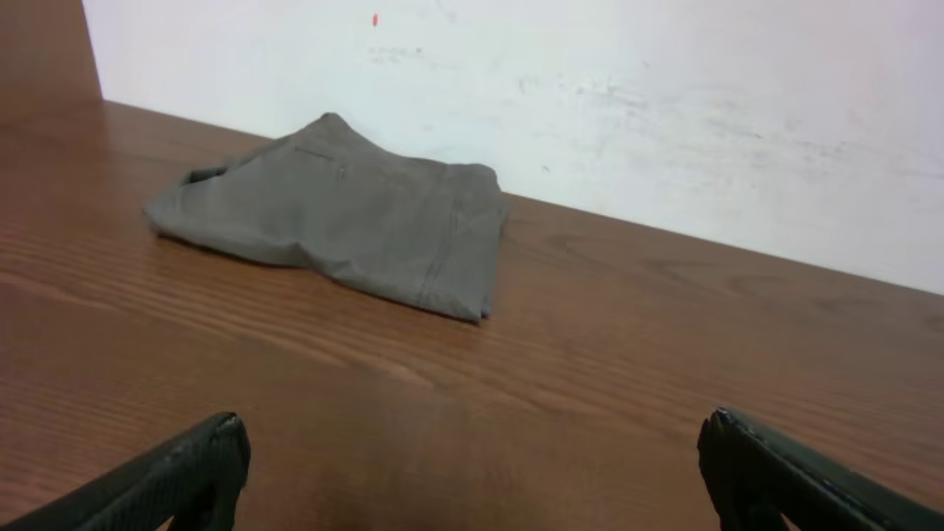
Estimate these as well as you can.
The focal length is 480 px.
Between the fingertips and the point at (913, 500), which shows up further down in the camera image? The point at (913, 500) is further down in the camera image.
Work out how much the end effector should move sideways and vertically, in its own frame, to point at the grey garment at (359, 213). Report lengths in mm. The in-plane displacement from the gripper axis to the grey garment at (359, 213) amounts to 102mm left and 71mm down.
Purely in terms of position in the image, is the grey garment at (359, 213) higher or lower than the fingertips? In the image, the grey garment at (359, 213) appears higher than the fingertips.
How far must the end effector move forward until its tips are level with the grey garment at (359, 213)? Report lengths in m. The along-axis distance from the fingertips to the grey garment at (359, 213) works out to 0.327m.
